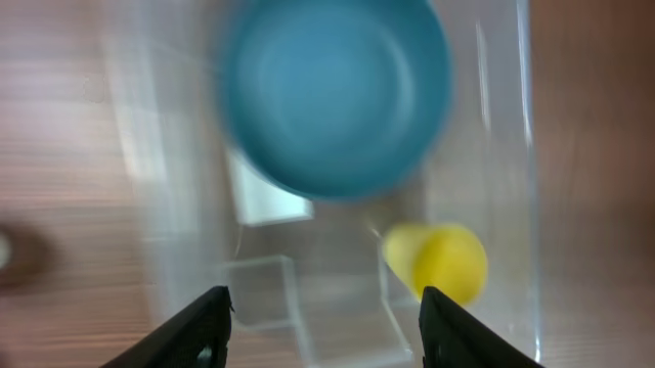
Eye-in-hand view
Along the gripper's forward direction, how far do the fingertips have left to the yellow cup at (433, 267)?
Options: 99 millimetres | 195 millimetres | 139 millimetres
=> 139 millimetres
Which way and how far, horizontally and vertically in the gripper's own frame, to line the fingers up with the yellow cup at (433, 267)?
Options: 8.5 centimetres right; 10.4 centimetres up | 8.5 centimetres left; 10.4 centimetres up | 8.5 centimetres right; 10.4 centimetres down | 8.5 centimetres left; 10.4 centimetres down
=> 8.5 centimetres right; 10.4 centimetres down
